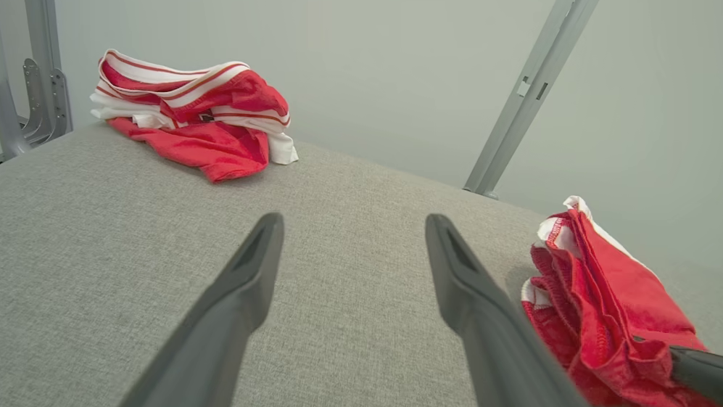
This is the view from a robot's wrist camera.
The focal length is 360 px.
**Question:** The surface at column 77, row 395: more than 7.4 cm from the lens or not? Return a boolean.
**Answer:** true

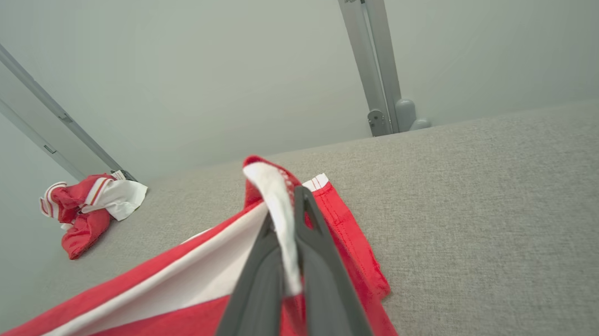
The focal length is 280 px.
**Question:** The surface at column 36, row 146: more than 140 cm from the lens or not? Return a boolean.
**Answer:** false

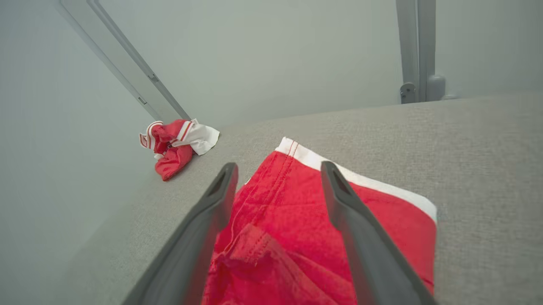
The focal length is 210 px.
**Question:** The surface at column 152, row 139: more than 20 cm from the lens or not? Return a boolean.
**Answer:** true

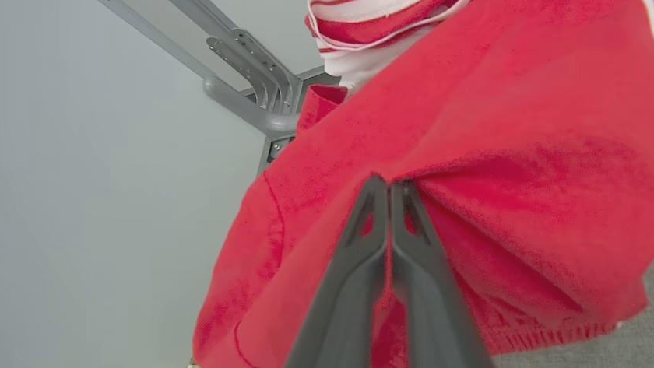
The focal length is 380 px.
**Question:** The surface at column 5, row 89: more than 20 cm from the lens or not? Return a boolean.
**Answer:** true

